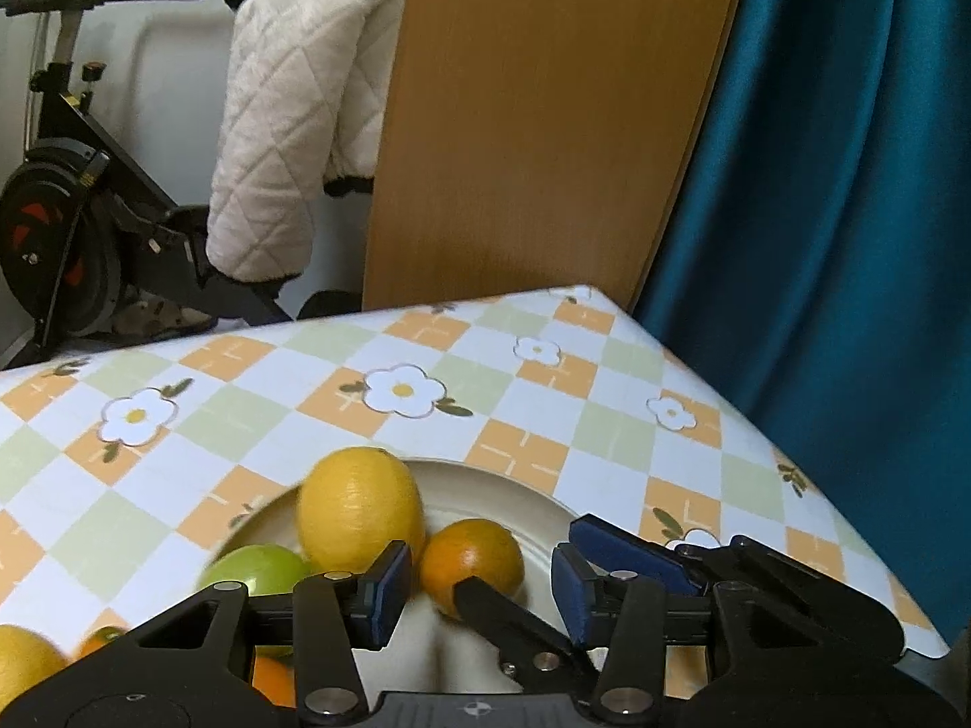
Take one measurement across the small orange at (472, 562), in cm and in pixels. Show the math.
Actual size ≈ 4.2 cm
Opposite edges: (421, 583), (517, 544)
Apparent size = √((517 - 421)² + (583 - 544)²) = 104 px
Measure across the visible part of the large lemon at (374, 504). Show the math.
Actual size ≈ 5.2 cm
Opposite edges: (296, 524), (418, 494)
Apparent size = √((418 - 296)² + (524 - 494)²) = 126 px
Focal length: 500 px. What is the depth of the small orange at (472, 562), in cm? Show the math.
Depth = focal length × actual size / apparent size = 500 × 4.2 / 104 = 20.2 cm
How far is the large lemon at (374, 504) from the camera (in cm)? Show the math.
Depth = focal length × actual size / apparent size = 500 × 5.2 / 126 = 20.6 cm
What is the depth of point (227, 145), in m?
0.53
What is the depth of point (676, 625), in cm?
9.3
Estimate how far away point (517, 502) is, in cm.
24.6
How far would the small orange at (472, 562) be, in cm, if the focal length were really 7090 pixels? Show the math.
Depth = focal length × actual size / apparent size = 7090 × 4.2 / 104 = 286.3 cm
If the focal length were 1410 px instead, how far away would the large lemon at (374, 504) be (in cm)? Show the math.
Depth = focal length × actual size / apparent size = 1410 × 5.2 / 126 = 58.2 cm
